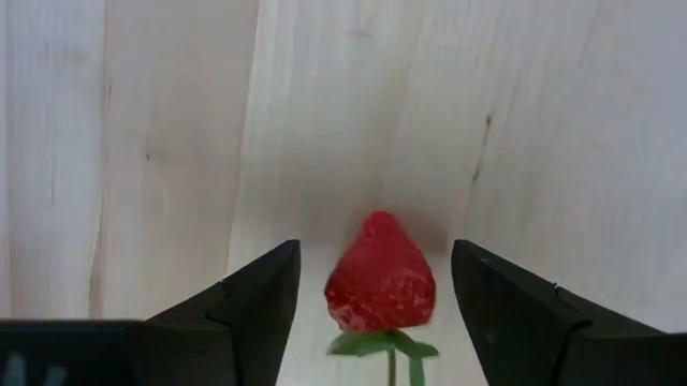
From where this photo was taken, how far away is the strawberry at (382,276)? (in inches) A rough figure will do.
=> 4 inches
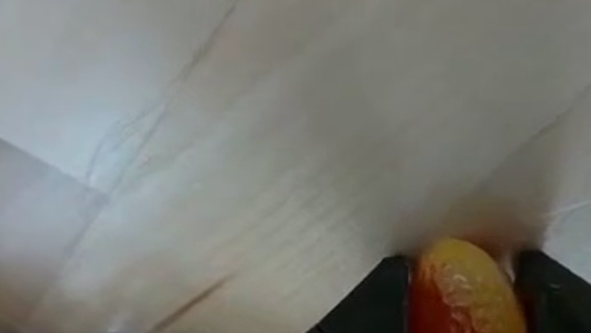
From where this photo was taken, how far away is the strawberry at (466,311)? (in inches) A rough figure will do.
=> 3 inches
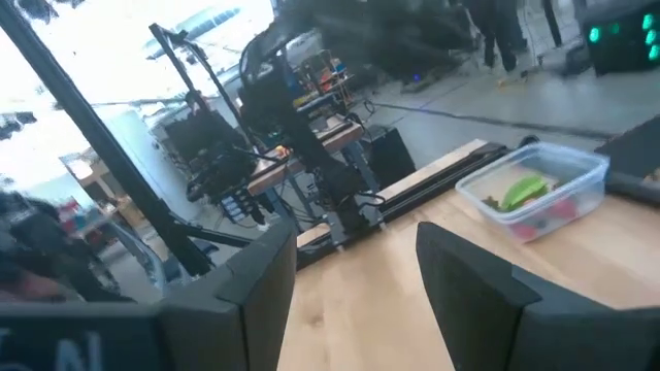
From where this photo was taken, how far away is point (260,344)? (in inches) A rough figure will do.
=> 3 inches
